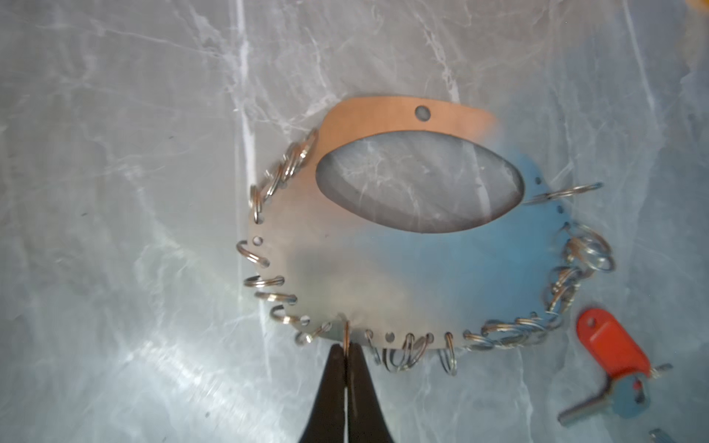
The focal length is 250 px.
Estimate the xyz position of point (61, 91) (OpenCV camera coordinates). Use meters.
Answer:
(-0.148, -0.059, 0.129)

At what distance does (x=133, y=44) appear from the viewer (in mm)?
133

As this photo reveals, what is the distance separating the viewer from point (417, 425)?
0.132 m

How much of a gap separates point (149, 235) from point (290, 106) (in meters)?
0.096

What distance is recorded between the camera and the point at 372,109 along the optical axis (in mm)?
137

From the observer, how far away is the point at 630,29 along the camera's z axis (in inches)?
6.09

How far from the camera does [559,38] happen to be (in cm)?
15.1

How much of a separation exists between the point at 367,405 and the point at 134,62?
18.3 centimetres

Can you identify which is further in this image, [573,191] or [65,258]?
[573,191]

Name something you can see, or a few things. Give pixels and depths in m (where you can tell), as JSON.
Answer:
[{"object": "keyring", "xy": [346, 268]}, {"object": "red tag", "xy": [610, 346], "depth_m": 0.138}]

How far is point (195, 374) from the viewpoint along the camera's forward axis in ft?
0.412

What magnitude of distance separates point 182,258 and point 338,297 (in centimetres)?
8.2

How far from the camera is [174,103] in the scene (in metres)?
0.132

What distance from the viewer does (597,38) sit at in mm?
153

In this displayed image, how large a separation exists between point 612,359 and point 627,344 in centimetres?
1.1

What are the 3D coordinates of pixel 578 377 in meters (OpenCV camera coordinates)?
(0.130, 0.086, 0.139)

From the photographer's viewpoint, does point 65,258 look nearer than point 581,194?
Yes
